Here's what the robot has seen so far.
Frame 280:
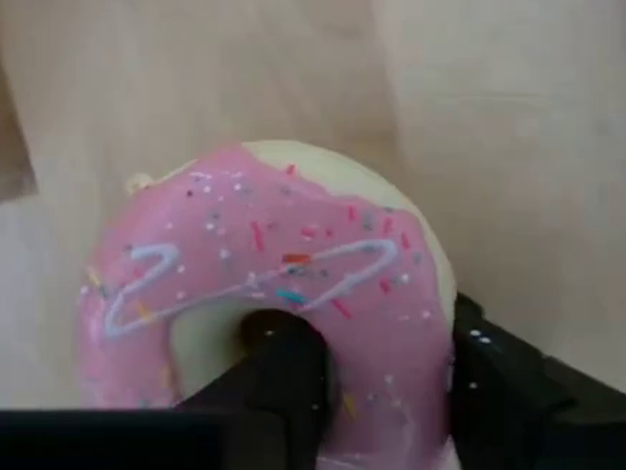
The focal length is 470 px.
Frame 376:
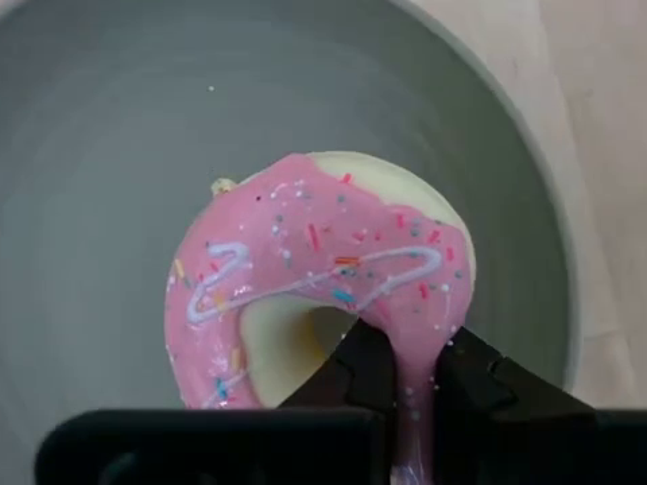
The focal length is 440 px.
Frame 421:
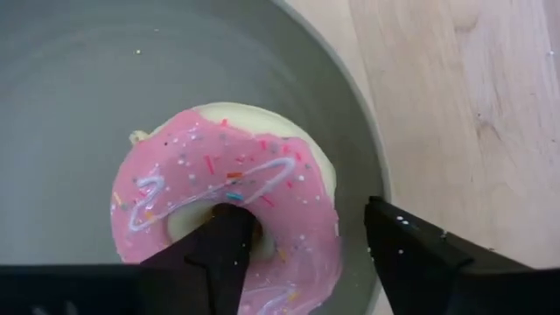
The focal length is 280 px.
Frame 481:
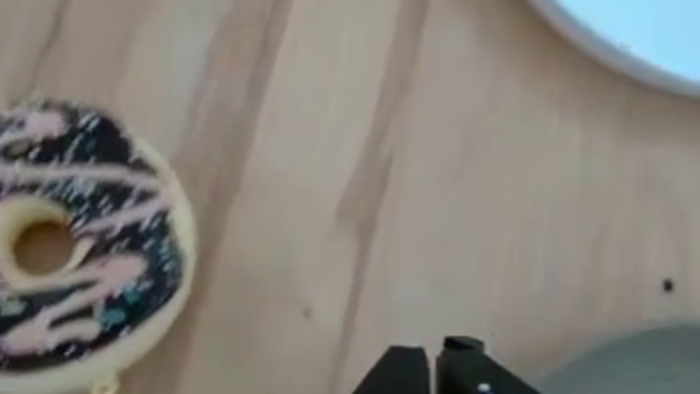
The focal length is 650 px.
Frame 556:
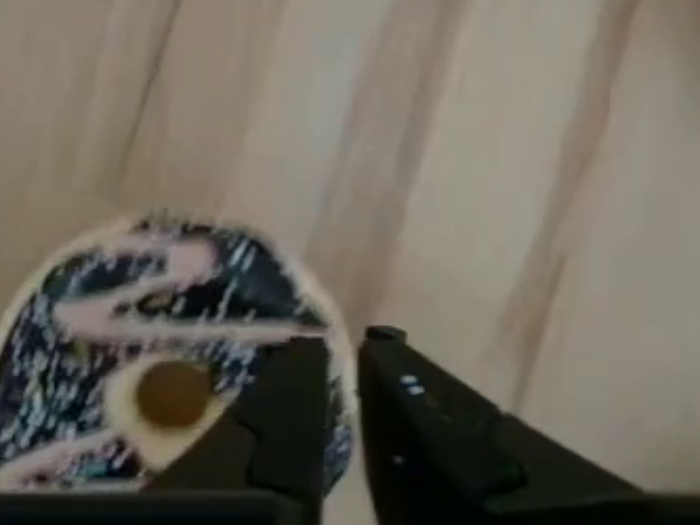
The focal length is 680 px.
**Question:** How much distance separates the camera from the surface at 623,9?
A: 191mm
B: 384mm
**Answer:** A

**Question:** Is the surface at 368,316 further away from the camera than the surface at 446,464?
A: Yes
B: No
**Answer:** A

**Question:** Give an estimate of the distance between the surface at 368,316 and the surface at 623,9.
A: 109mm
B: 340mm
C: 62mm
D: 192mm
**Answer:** A

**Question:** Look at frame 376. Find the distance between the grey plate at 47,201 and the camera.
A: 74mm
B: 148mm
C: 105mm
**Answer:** B

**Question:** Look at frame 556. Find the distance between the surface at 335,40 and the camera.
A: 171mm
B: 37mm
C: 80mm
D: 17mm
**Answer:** A

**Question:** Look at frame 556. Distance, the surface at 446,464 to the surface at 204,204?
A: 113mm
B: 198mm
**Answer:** A

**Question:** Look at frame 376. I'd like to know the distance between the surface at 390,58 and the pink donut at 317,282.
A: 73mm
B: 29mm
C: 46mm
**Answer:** A

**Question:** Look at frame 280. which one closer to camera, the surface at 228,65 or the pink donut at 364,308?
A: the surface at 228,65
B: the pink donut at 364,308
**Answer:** B

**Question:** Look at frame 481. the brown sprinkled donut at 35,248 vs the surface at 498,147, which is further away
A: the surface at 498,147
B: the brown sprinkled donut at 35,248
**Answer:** A

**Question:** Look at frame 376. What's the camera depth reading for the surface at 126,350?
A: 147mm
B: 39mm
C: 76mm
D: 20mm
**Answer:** A

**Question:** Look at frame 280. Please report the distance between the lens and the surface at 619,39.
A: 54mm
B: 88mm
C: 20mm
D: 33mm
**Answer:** B

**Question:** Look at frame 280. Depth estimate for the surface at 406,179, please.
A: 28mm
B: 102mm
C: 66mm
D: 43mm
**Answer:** B

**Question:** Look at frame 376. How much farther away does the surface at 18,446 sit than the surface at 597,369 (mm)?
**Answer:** 26mm

